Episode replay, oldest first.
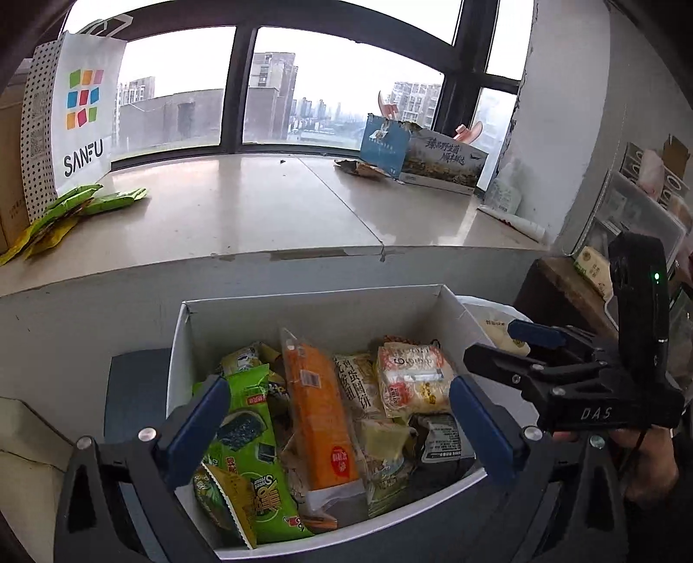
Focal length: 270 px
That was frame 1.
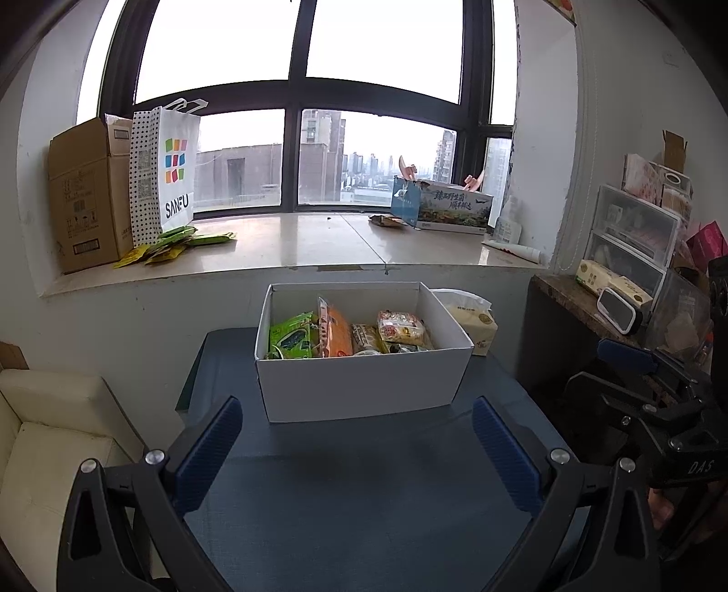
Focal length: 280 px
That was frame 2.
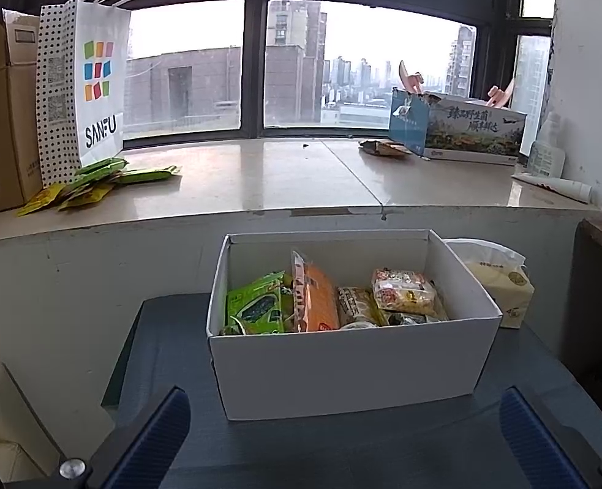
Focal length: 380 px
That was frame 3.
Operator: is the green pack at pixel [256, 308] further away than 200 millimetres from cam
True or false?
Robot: true
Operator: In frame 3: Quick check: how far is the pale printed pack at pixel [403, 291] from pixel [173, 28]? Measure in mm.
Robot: 929 millimetres
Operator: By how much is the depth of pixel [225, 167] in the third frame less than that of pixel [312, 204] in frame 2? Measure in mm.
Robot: 253 millimetres
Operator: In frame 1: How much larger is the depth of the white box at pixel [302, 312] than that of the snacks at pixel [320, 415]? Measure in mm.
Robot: 59 millimetres
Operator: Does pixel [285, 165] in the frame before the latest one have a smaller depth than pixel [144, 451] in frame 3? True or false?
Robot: false
